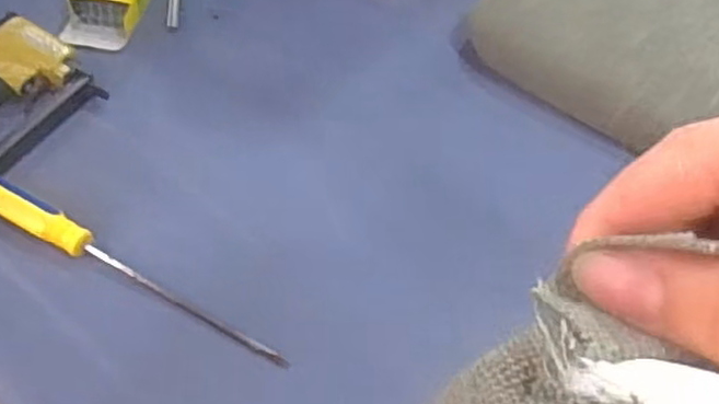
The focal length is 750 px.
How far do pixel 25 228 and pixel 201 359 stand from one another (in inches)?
7.56

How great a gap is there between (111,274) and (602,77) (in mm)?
494

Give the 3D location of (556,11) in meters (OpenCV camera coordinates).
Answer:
(0.200, -0.197, 0.796)

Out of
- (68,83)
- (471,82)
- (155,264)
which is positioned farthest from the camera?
(471,82)

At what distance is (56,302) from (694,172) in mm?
523

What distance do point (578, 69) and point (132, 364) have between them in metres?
0.500

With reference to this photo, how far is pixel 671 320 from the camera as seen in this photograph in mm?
172

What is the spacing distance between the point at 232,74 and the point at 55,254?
261mm

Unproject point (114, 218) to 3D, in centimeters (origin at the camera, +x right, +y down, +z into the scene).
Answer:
(-21.1, 1.5, 63.0)

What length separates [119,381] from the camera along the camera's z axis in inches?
21.58

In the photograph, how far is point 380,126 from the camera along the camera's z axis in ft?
2.432

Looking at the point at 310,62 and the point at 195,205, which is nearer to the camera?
the point at 195,205

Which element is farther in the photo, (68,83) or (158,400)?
(68,83)

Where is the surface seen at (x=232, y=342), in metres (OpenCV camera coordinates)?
(-0.098, 0.106, 0.577)

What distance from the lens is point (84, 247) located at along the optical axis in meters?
0.610

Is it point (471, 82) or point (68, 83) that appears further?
point (471, 82)

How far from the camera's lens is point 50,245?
611 mm

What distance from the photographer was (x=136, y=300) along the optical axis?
1.935 feet

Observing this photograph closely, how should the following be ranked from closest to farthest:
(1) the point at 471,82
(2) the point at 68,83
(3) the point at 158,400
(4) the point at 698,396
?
(4) the point at 698,396
(3) the point at 158,400
(2) the point at 68,83
(1) the point at 471,82

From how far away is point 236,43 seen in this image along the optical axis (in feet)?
2.575

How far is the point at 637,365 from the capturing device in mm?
166

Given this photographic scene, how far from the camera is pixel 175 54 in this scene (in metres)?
0.780

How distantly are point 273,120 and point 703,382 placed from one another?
59.0 cm
